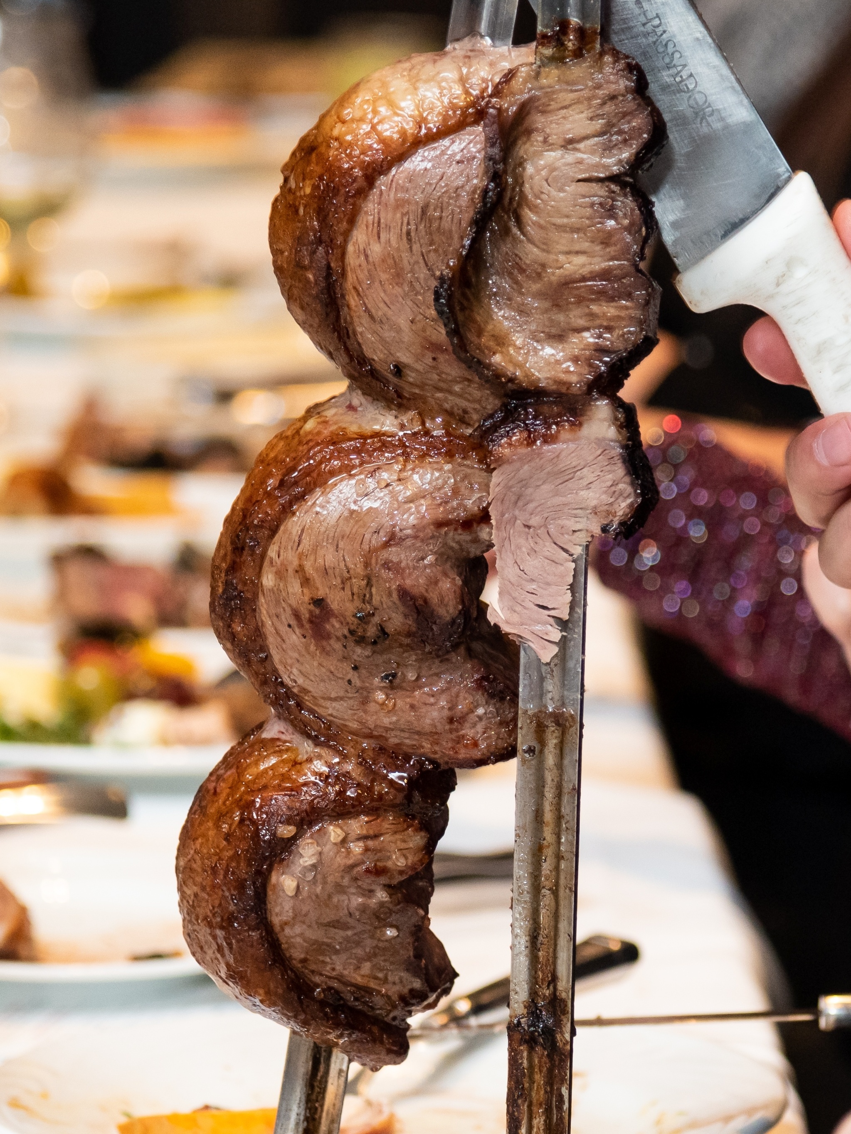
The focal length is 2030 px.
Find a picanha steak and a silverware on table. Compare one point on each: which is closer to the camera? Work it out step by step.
Picanha steak: at (408, 501), depth ≈ 63.7 cm
Silverware on table: at (498, 993), depth ≈ 83.1 cm
Depths: 63.7 < 83.1
Answer: picanha steak
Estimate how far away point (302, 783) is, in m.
0.674
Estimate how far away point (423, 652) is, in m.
0.655
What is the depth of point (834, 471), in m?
0.682
